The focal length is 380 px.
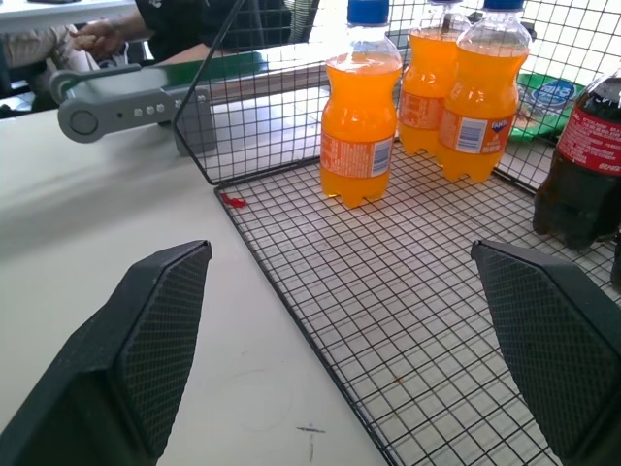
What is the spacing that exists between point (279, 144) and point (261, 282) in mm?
210

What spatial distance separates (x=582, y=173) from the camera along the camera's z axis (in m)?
0.259

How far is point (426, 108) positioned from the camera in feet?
1.236

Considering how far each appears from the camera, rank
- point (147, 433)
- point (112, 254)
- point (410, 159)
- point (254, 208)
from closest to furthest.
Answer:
1. point (147, 433)
2. point (112, 254)
3. point (254, 208)
4. point (410, 159)

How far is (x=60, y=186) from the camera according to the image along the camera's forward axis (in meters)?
0.385

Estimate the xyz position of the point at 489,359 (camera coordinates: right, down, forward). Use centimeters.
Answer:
(10.8, 7.5, 22.6)

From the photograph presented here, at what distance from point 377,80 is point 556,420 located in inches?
10.01

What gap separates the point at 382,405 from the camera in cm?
20.5

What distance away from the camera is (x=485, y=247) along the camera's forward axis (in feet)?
0.308

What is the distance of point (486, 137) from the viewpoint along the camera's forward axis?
0.334 meters

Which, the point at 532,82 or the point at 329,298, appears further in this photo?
the point at 532,82

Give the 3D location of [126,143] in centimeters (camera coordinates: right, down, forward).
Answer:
(-21.4, -10.6, 45.4)

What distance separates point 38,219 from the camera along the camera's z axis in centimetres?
34.2

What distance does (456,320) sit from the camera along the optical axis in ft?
0.813

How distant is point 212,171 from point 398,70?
20.8 centimetres

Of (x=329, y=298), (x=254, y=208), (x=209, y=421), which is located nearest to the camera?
(x=209, y=421)

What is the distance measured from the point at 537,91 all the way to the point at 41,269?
58.3 centimetres

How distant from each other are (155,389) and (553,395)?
0.071 m

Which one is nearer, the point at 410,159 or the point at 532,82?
the point at 410,159

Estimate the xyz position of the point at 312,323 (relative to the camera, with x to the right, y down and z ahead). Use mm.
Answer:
(4, 58, 247)

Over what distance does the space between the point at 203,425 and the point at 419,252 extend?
19.2 cm

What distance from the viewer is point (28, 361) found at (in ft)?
0.743

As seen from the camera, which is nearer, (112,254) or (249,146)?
(112,254)
